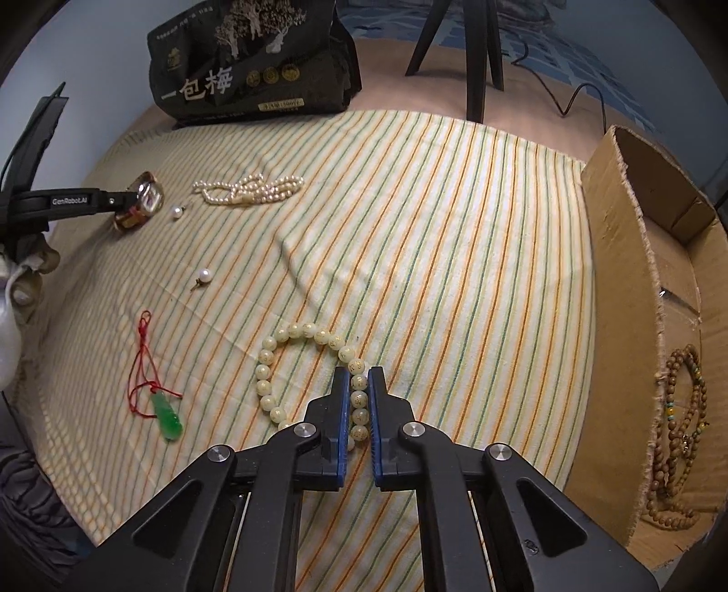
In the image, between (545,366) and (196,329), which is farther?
(196,329)

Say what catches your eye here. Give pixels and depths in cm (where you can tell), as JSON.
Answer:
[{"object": "cardboard box", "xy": [610, 273]}, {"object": "striped cloth", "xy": [455, 273], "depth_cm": 14.1}, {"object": "green jade pendant", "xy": [167, 417], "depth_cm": 12.5}, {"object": "cream bead bracelet", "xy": [291, 364]}, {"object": "pearl necklace", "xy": [248, 189]}]

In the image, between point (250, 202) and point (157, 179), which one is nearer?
point (250, 202)

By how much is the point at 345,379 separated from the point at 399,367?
0.096 ft

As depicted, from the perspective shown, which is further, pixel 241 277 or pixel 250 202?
pixel 250 202

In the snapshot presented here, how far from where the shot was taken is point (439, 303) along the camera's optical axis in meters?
0.136

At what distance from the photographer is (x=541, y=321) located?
0.412 ft

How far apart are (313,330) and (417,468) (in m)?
0.086

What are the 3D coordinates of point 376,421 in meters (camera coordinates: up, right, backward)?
(-0.038, 0.006, -0.085)

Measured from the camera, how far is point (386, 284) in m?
0.143

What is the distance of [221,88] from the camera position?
191 millimetres

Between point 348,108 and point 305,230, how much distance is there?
5.90 inches

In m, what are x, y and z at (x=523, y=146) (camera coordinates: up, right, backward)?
(0.130, 0.138, -0.176)

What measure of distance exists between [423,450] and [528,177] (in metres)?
0.194

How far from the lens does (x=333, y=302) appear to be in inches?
5.58

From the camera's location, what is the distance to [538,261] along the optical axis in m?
0.138

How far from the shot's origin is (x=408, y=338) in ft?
0.431

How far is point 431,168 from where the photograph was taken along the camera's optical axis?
171mm
